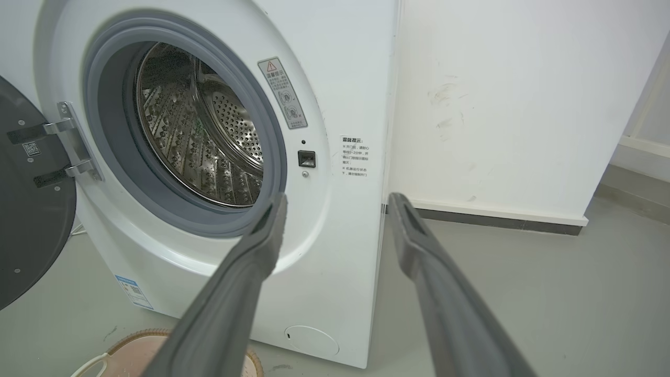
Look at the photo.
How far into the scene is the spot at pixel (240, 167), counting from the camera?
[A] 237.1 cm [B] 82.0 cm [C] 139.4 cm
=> B
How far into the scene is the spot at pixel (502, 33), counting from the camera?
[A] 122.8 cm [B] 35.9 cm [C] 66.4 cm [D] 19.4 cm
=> C
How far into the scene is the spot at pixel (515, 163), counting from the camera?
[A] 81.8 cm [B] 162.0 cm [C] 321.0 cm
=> A
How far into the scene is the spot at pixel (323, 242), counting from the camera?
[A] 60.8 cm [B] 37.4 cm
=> B
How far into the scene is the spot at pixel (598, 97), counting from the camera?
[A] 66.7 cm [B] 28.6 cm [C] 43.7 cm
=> A
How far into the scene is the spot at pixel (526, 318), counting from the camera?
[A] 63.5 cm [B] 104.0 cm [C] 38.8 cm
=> A
